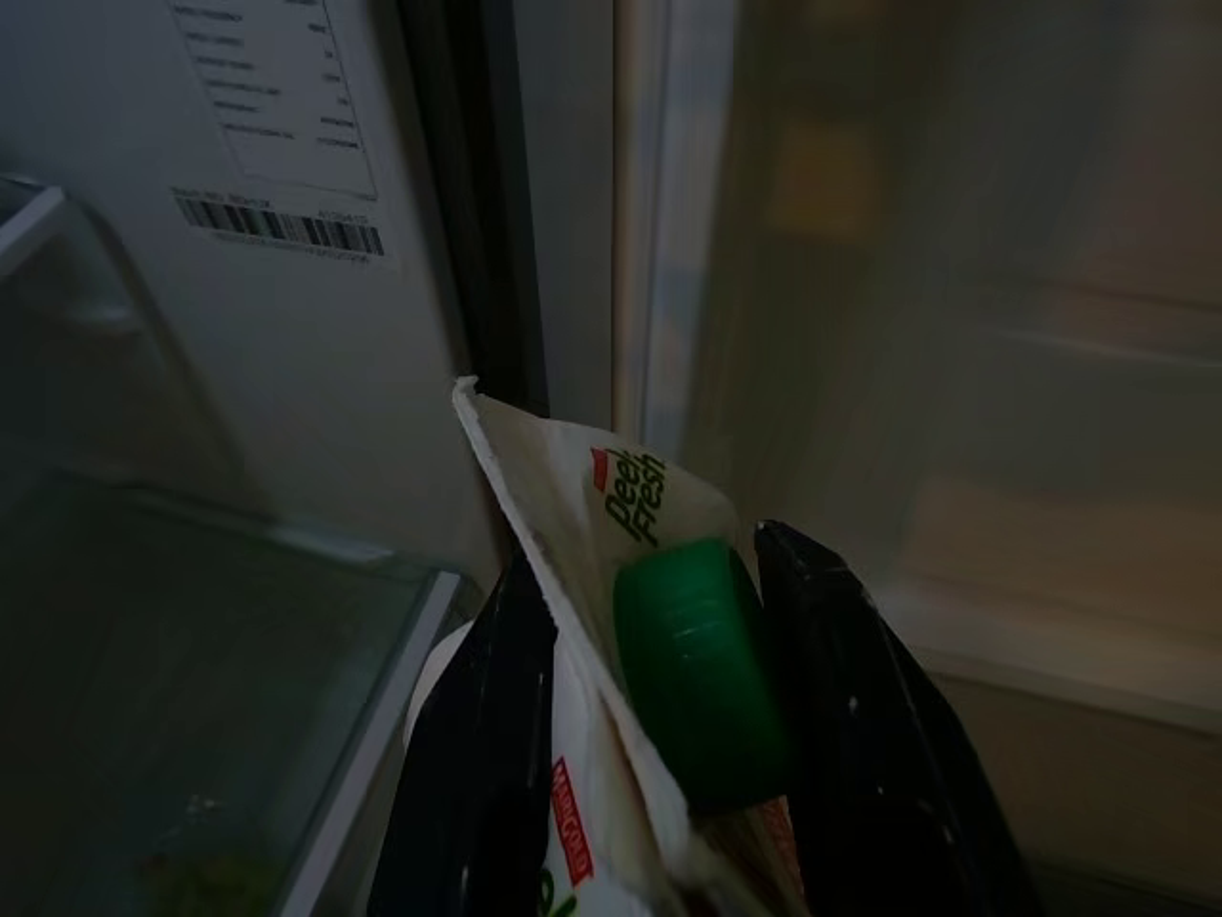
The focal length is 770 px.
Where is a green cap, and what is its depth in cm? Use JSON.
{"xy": [697, 658], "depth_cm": 7.6}
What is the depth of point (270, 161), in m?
0.27
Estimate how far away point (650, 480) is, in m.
0.10
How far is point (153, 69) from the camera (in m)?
0.24
